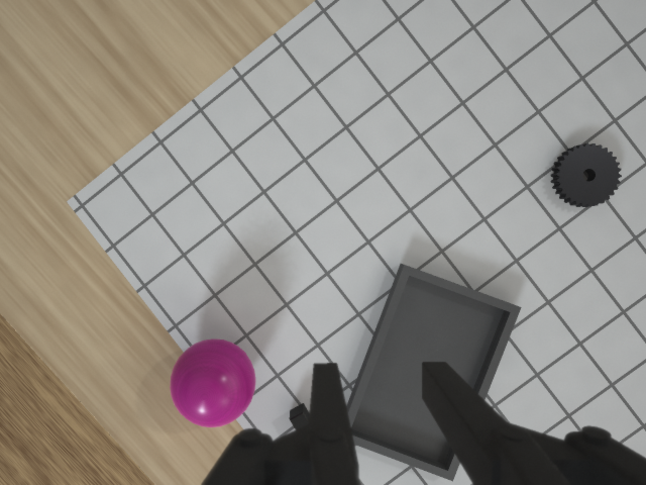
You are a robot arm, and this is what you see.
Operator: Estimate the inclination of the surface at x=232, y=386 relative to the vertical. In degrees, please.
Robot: 52°
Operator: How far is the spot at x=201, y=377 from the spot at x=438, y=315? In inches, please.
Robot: 7 in
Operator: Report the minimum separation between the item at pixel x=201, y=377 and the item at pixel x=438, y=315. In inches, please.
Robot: 3 in
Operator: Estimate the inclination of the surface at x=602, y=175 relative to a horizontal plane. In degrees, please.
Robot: 0°
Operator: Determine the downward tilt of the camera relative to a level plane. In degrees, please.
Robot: 87°
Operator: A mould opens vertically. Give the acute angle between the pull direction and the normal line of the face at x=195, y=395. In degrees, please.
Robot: 12°
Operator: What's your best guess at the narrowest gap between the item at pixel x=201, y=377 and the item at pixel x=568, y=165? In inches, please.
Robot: 9 in
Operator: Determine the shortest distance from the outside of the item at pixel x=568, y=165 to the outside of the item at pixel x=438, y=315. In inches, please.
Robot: 3 in
